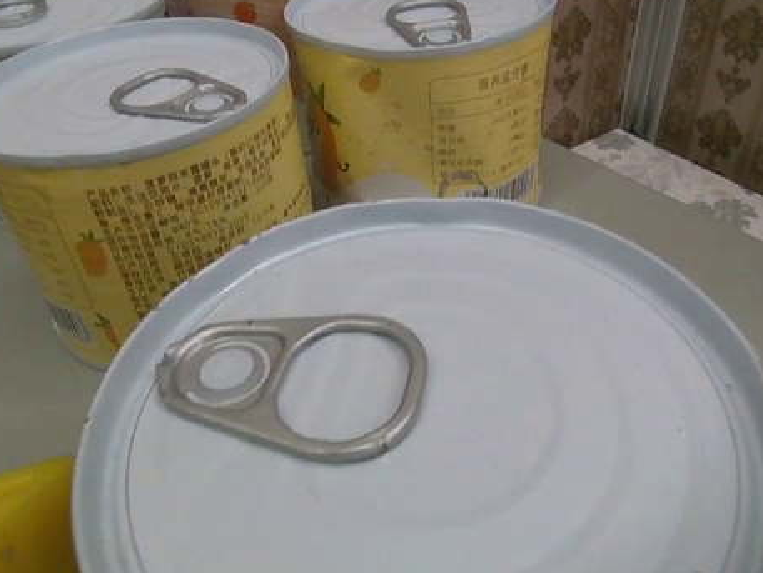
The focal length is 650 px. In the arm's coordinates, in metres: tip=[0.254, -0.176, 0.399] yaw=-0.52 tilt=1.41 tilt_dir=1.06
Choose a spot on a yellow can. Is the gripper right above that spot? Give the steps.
Yellow can: pixel (134, 146)
Spot straight below the gripper: (395, 481)
Gap right in the picture ≈ -0.047 m
Gap up in the picture ≈ 0.054 m
Picture right, in the arm's axes = (cos(yaw), sin(yaw)) = (cos(-0.52), sin(-0.52)) = (0.868, -0.497)
Picture up, in the arm's axes = (-sin(yaw), cos(yaw)) = (0.497, 0.868)
Move = gap right × picture right + gap up × picture up = -0.047 × (0.868, -0.497) + 0.054 × (0.497, 0.868) = (-0.014, 0.070) m
New position = tip + move = (0.254, -0.176) + (-0.014, 0.070) = (0.240, -0.106) m
Distance to move = √((-0.014)² + 0.070²) = 0.071 m
Lined up (within 0.02 m)? 0.071 ≥ 0.02, so no
